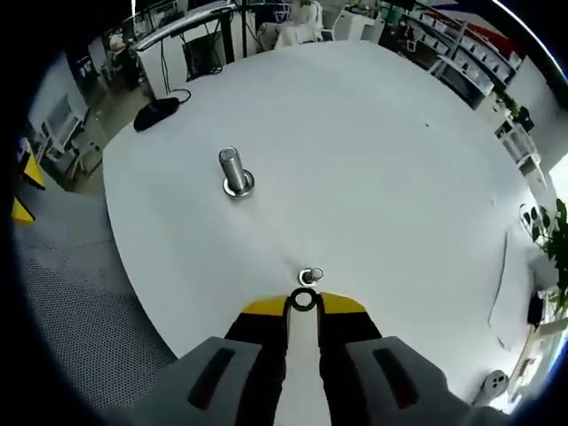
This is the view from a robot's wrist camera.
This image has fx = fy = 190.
<question>Compute the depth of the spot at pixel (319,142) in camera coordinates.</question>
<answer>10.1 inches</answer>
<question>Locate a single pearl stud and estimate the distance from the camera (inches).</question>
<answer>I'd need a view that shows the single pearl stud, and this one doesn't.</answer>
<question>Where in the image can you see a white table?</question>
<answer>(373,160)</answer>
